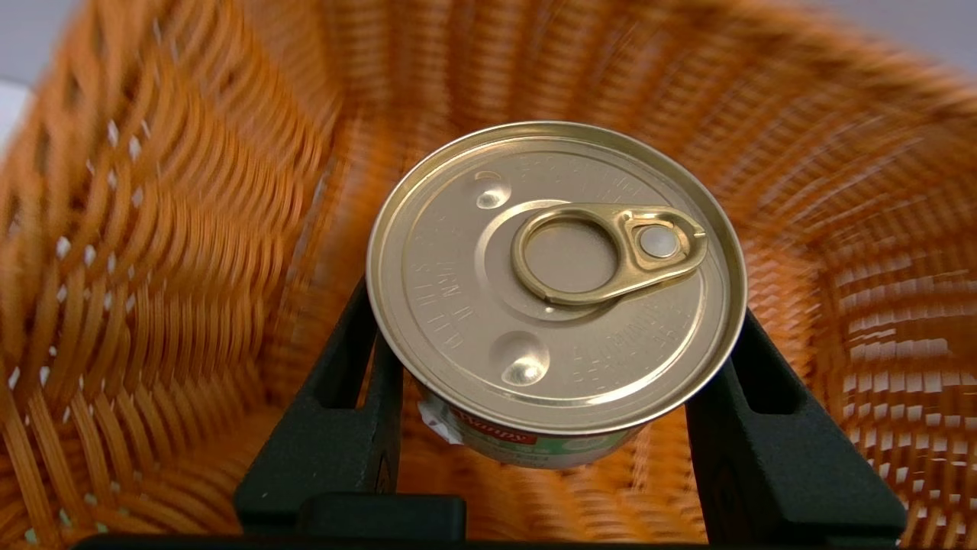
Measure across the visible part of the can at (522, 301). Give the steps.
Real size ~ 7.0 cm
Edges: (401, 360), (719, 206)
Apparent size = sqrt((719 - 401)**2 + (360 - 206)**2) = 353 px
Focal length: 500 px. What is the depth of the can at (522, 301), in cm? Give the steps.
Depth = focal length * real size / apparent size = 500 * 7.0 / 353 = 9.9 cm
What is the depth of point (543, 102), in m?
0.20
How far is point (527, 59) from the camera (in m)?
0.19
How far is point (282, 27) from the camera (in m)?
0.17
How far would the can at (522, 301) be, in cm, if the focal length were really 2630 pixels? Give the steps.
Depth = focal length * real size / apparent size = 2630 * 7.0 / 353 = 52.2 cm
